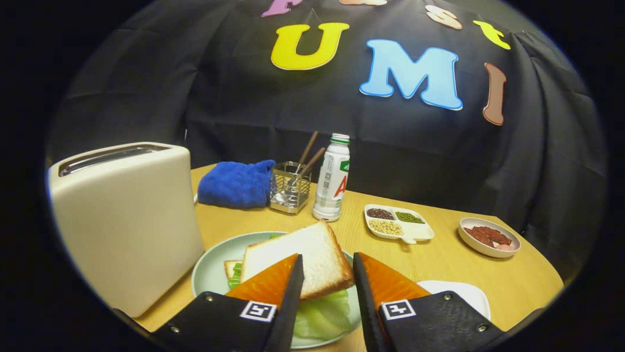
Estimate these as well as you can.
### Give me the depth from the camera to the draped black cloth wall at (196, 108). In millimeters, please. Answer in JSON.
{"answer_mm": 769}

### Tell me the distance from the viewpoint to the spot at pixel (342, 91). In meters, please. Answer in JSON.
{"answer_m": 0.592}

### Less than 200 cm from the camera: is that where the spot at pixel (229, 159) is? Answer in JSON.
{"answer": true}

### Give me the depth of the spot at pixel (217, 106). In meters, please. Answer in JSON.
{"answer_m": 0.732}

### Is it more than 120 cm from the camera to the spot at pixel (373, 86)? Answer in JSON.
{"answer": false}

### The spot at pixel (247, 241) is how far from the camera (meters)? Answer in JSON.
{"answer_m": 0.250}

